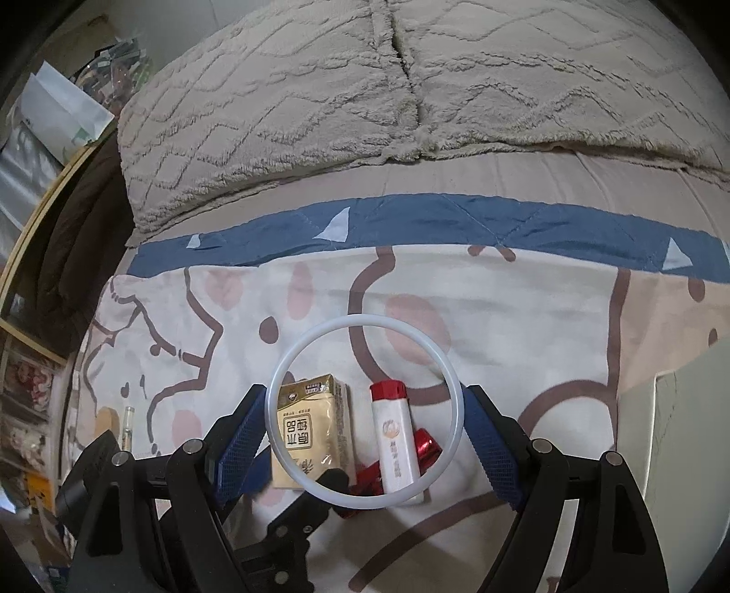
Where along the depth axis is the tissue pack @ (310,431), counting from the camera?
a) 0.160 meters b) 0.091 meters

a

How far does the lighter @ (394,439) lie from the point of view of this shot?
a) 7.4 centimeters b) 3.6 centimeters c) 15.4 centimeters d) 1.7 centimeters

c

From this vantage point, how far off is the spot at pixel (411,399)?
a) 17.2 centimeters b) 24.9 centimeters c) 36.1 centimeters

a

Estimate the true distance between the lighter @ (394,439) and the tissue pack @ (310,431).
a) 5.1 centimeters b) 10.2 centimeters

a

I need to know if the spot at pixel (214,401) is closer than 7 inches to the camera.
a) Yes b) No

b

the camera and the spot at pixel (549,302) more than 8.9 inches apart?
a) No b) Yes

a

